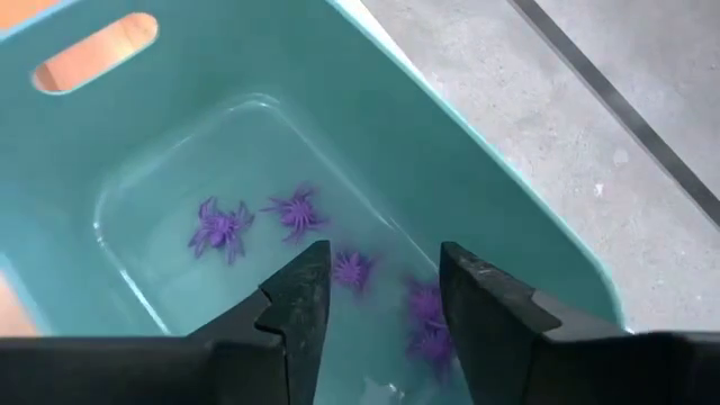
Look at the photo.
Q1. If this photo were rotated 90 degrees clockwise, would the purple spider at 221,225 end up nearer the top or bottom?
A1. top

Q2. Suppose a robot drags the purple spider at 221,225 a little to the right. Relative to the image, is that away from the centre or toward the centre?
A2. toward the centre

